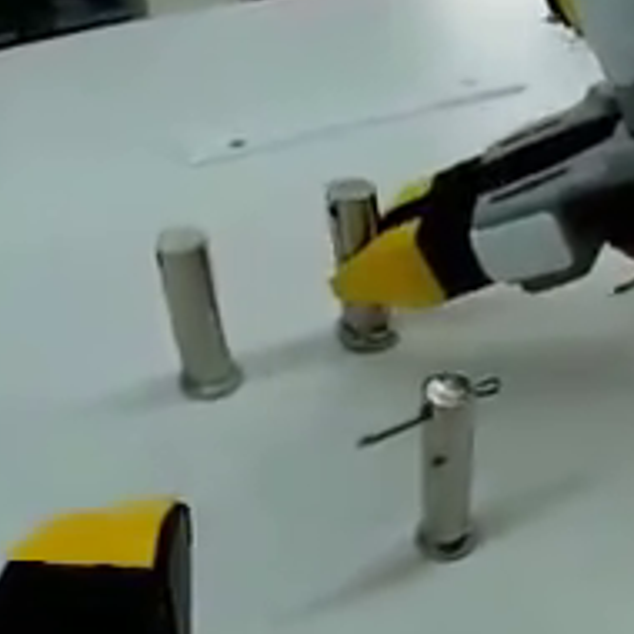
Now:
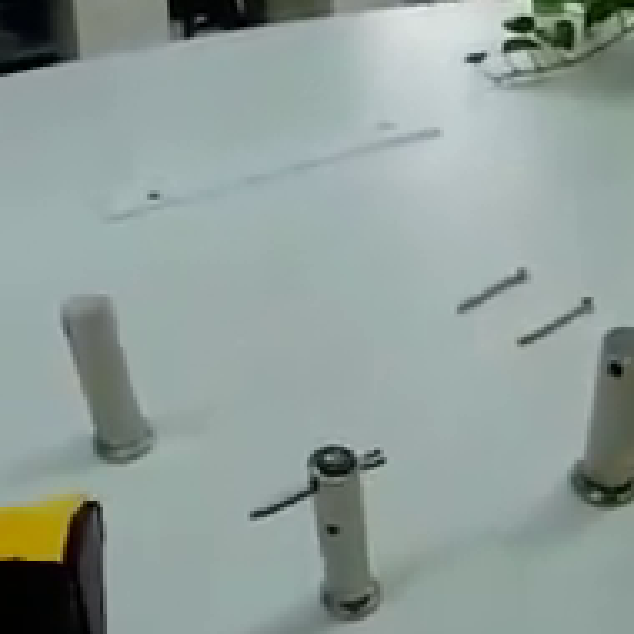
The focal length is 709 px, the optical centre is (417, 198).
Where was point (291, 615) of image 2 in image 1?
[386, 556]
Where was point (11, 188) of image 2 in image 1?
[90, 136]
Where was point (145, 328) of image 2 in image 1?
[232, 269]
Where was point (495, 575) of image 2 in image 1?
[596, 519]
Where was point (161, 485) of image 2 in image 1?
[251, 423]
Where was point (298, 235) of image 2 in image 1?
[387, 182]
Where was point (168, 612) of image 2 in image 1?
[257, 552]
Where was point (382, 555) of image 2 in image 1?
[484, 492]
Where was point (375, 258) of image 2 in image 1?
hidden
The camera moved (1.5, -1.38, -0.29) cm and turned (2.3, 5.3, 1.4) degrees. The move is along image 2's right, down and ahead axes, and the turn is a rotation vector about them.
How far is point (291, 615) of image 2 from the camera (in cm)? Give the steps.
In image 1: (386, 556)
Lens distortion: too large to triangulate
Depth ≈ 18.8 cm
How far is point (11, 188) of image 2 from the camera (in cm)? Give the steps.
In image 1: (90, 136)
Lens distortion: too large to triangulate
Depth ≈ 49.9 cm
